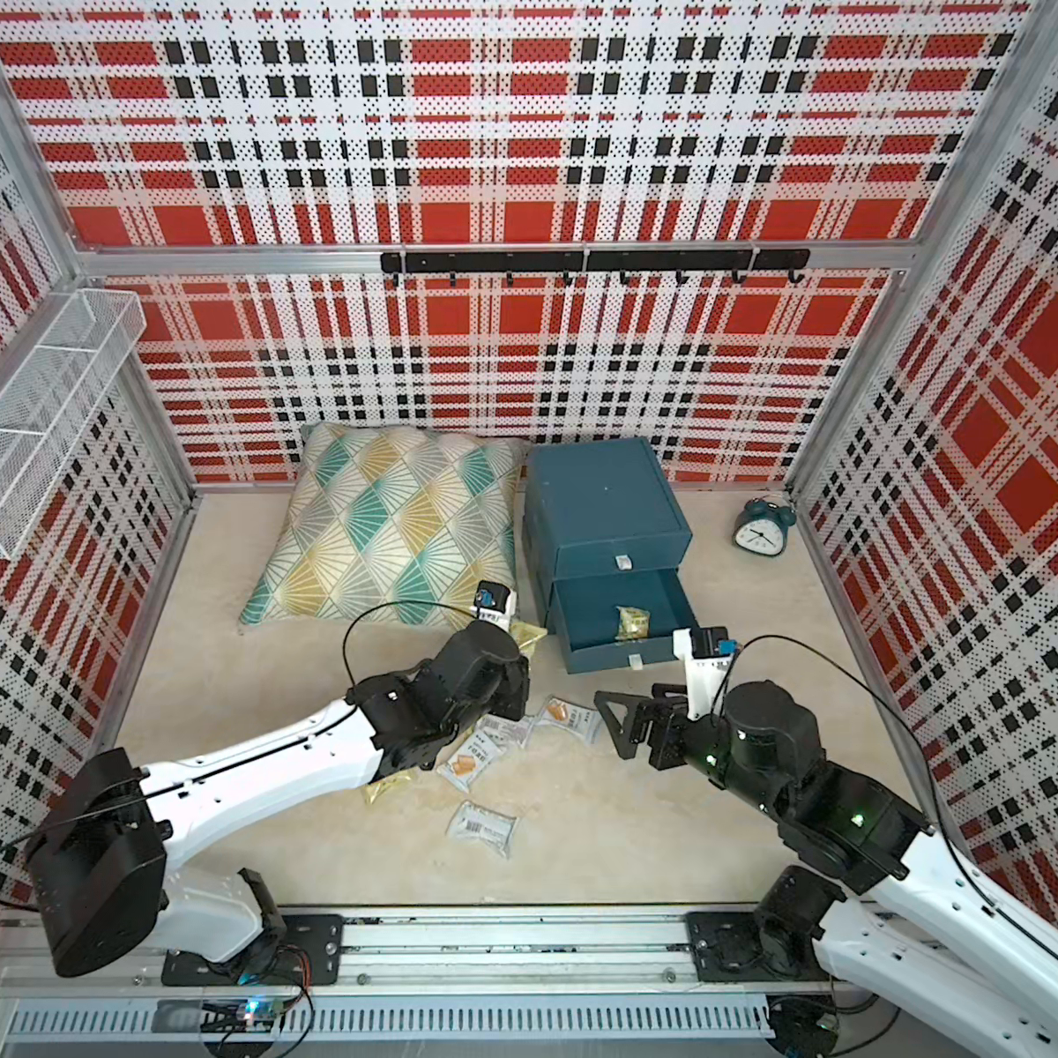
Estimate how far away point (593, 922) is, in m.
0.780
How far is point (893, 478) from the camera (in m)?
1.010
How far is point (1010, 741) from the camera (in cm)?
79.7
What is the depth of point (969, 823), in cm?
86.6
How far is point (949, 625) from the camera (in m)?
0.896
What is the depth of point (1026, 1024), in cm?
50.7
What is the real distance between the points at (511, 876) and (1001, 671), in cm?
66.7
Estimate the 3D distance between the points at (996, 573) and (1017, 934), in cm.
51.2
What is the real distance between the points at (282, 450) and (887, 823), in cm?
108.2
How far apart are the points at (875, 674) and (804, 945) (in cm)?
54.5
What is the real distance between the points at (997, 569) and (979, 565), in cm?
3.1
